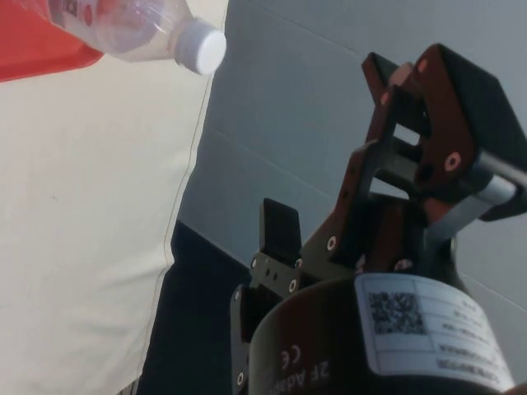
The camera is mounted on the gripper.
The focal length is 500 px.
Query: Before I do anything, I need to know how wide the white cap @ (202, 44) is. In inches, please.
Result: 1.3
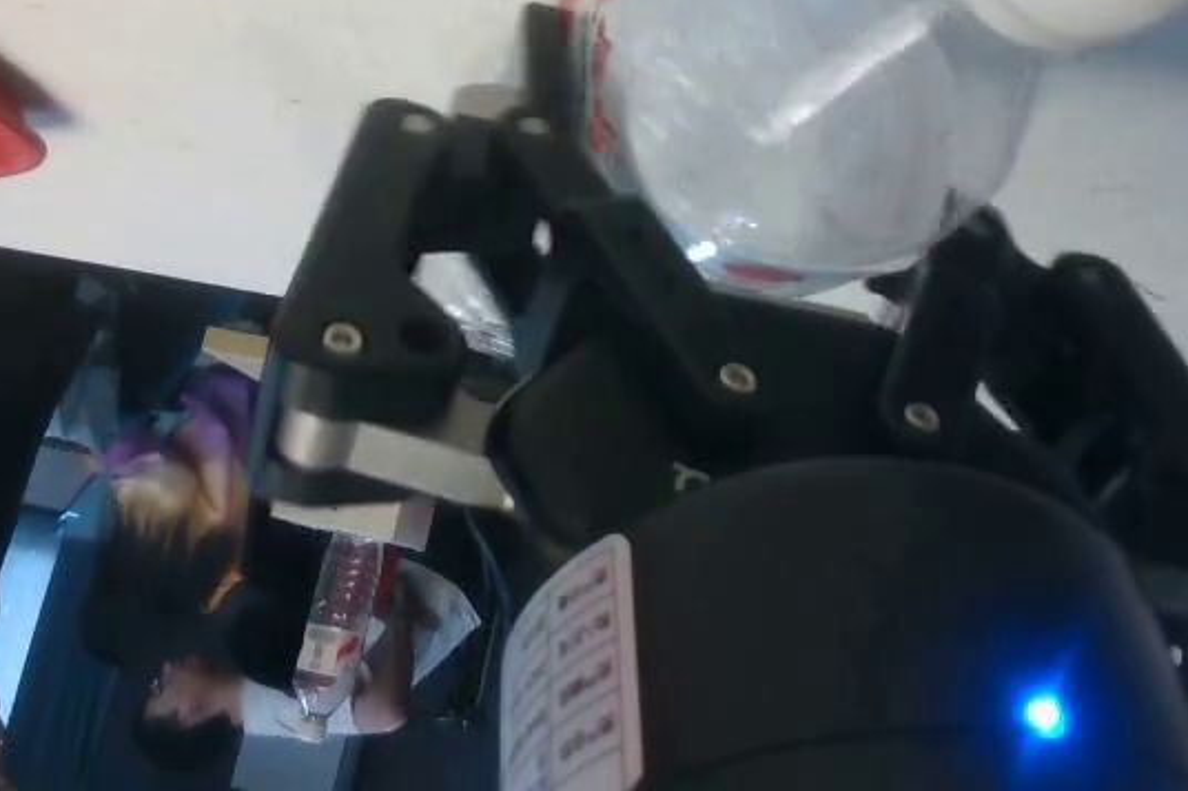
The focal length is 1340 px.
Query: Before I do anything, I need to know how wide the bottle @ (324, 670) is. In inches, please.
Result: 2.5
